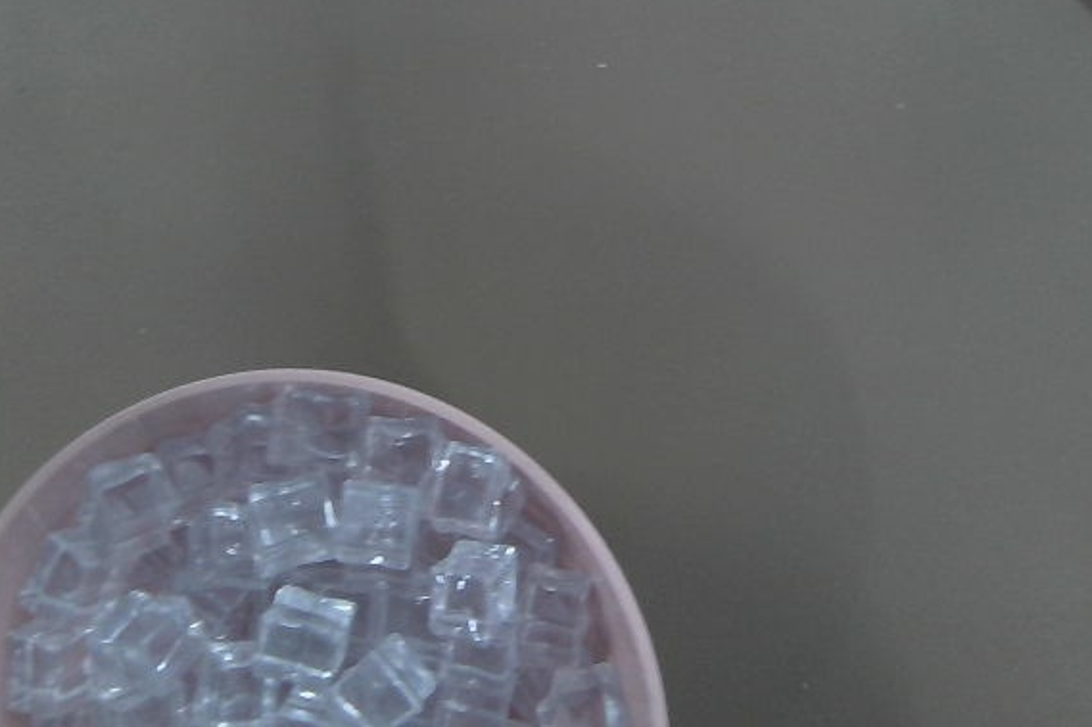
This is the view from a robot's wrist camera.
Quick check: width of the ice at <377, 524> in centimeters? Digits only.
2.4

